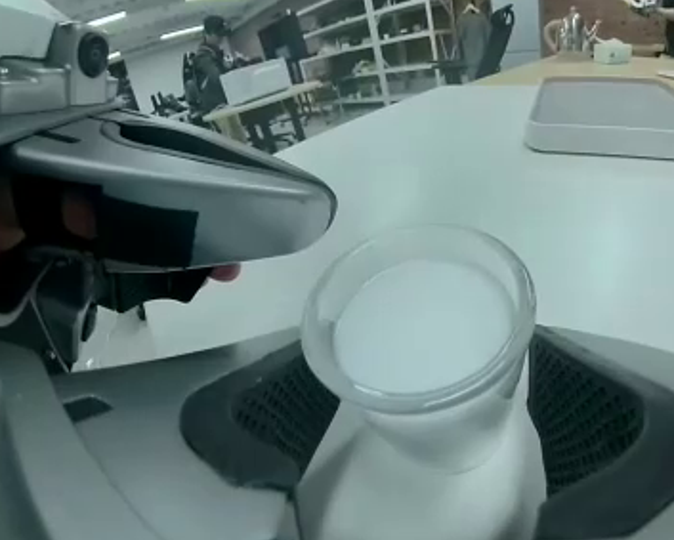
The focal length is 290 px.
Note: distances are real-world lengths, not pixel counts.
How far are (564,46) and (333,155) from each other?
1.157m

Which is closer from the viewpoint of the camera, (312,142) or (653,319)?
(653,319)

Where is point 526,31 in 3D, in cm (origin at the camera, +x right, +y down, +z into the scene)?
(177.7, -234.9, 179.4)

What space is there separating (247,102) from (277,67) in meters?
0.364

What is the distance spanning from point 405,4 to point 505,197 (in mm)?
3905

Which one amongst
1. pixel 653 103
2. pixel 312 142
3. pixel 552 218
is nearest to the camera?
pixel 552 218

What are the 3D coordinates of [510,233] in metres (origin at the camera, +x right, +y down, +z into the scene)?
(0.122, -0.021, 0.181)

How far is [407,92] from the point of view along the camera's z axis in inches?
150.05

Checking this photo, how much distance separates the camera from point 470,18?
2.110 meters

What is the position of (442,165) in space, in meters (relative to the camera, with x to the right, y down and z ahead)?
(0.115, -0.116, 0.295)

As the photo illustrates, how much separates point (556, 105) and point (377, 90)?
14.472 ft

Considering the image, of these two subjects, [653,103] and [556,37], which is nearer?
[653,103]

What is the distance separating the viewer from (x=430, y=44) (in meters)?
3.024

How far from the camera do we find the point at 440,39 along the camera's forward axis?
108.30 inches

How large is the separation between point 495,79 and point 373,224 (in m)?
0.766

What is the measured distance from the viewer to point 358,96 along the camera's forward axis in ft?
13.455

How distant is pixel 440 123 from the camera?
41.5cm

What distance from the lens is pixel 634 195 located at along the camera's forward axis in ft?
0.485

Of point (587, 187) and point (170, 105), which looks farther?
point (170, 105)

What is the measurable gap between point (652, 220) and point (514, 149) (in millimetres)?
181

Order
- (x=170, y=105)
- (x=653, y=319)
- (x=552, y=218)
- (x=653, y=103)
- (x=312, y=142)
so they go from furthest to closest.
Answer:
(x=170, y=105)
(x=312, y=142)
(x=653, y=103)
(x=552, y=218)
(x=653, y=319)

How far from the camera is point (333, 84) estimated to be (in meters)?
3.864

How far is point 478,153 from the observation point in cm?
28.9
